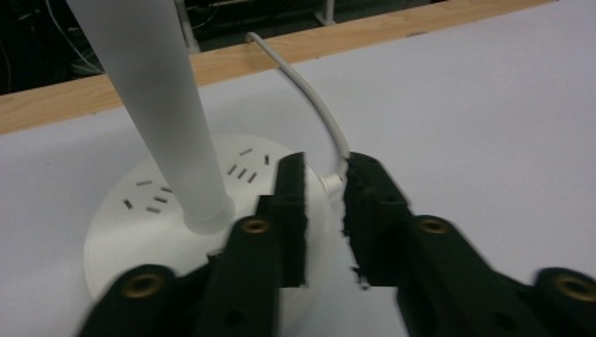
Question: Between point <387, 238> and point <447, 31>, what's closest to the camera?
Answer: Point <387, 238> is the nearer one.

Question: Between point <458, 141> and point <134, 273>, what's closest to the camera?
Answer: Point <134, 273> is the nearer one.

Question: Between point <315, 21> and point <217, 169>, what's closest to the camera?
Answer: Point <217, 169> is the nearer one.

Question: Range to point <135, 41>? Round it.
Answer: It's roughly 8 cm from the lens.

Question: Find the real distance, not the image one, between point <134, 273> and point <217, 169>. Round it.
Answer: I'd say 7 cm.

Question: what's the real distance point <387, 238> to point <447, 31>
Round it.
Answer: Around 33 cm.

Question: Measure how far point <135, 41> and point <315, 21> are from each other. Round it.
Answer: 182 cm

